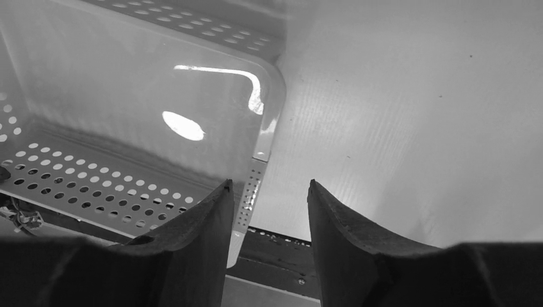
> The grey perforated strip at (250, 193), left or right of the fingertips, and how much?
1.6 cm to the left
